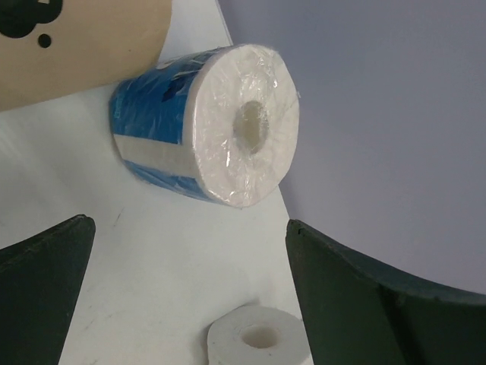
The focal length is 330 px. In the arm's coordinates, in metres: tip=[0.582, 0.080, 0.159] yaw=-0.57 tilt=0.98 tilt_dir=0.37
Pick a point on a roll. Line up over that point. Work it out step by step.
Roll: at (204, 114)
Spot straight below the gripper: (74, 186)
Offset right in the image ≈ 0.039 m
Offset up in the image ≈ 0.051 m
Image right, in the arm's axes = (cos(yaw), sin(yaw)) = (cos(-0.57), sin(-0.57)) = (0.842, -0.540)
Image up, in the arm's axes = (-sin(yaw), cos(yaw)) = (0.540, 0.842)
Move = offset right × image right + offset up × image up = 0.039 × (0.842, -0.540) + 0.051 × (0.540, 0.842) = (0.060, 0.022) m
Target = tip + move = (0.582, 0.080) + (0.060, 0.022) = (0.642, 0.102) m
Length of the move = √(0.060² + 0.022²) = 0.064 m
Lined up before the move (within 0.02 m)? 0.064 ≥ 0.02, so no
